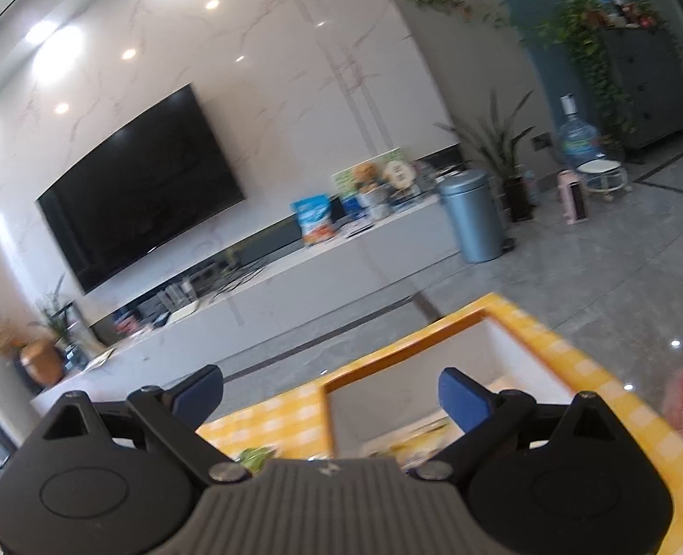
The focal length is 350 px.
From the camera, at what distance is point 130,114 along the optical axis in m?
1.524

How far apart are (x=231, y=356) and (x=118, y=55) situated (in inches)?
72.18

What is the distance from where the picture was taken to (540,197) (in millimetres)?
1887

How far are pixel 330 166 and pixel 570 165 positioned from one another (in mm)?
1473

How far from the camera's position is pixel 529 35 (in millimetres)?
1592

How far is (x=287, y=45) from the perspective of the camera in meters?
1.535

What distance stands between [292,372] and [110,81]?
184.8 cm

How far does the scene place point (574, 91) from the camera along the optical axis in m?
1.720

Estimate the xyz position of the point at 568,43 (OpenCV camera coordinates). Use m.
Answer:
(1.490, -1.540, 1.561)

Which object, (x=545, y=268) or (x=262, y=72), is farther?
(x=262, y=72)

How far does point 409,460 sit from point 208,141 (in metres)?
1.665

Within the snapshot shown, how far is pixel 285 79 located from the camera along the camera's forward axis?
5.226ft

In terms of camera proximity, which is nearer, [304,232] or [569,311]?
[569,311]

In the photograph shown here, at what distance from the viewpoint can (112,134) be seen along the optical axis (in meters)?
1.458

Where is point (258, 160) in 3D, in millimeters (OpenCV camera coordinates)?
(-418, -600, 1705)

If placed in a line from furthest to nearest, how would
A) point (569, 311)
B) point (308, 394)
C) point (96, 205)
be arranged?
point (96, 205)
point (569, 311)
point (308, 394)

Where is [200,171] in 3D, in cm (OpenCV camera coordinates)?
(-68.7, -52.5, 159.1)

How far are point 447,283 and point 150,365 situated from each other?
1603 millimetres

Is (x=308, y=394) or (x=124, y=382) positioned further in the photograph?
(x=124, y=382)

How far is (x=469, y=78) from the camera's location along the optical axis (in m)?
1.695

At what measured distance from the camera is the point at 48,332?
182.0 cm

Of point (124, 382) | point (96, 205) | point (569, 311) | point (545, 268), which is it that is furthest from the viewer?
point (124, 382)

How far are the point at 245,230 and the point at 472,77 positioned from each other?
1551 mm
